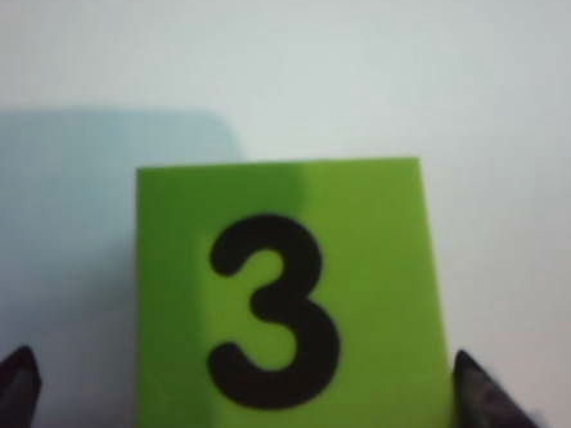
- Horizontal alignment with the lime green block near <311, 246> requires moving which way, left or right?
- right
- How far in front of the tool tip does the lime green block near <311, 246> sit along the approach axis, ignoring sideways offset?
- ~9 mm
